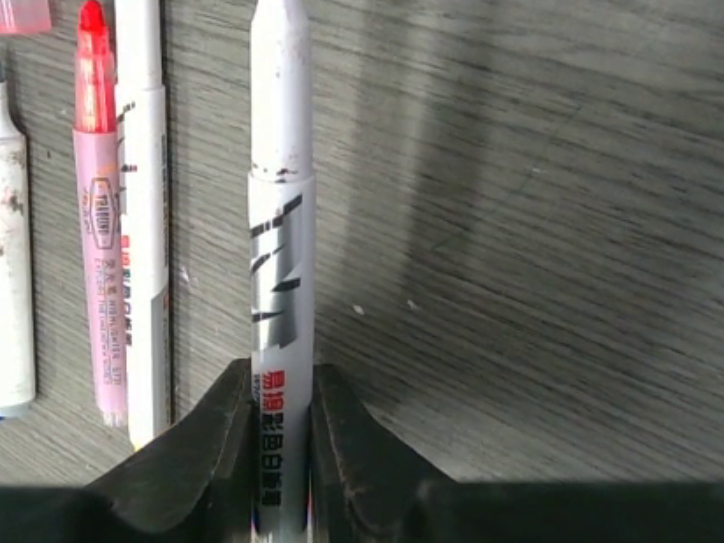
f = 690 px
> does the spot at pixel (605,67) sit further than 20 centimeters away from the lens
No.
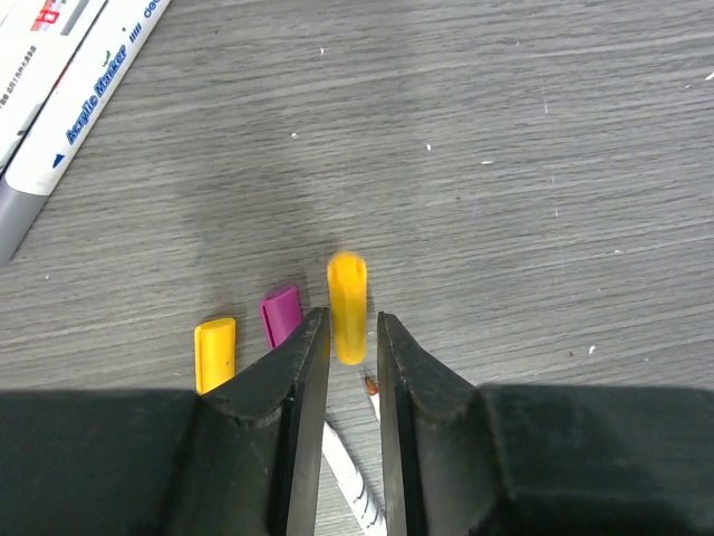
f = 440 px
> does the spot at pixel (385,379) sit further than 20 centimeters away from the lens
No.
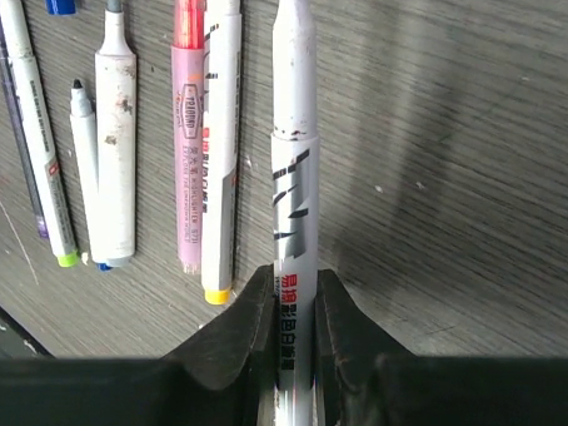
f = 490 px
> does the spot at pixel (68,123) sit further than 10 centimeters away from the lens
Yes.
